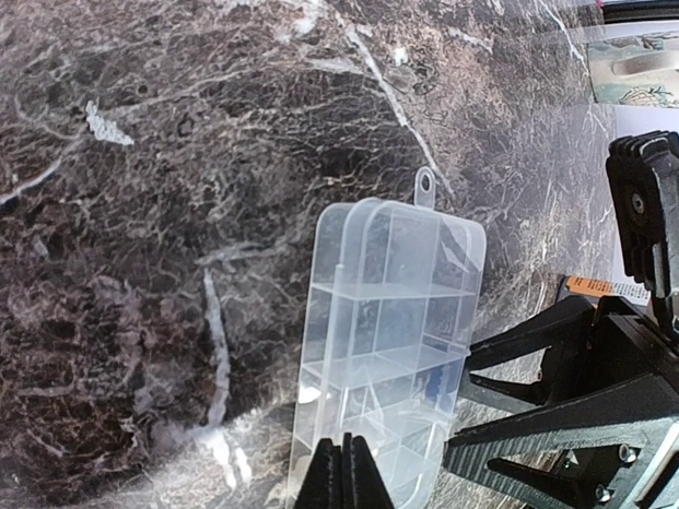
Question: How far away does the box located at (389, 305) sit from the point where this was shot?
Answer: The camera is 11.8 centimeters from the box located at (389, 305).

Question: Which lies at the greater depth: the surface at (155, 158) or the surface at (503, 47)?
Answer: It's the surface at (503, 47).

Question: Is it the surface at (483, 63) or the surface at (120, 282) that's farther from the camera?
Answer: The surface at (483, 63) is further away.

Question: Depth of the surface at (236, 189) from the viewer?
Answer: Estimated at 9.0 centimeters.

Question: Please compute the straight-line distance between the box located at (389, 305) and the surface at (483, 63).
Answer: approx 13.1 centimeters

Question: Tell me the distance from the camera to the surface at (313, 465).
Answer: I'd say 7.6 centimeters.

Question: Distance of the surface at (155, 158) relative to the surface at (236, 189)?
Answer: I get 2.2 centimeters.

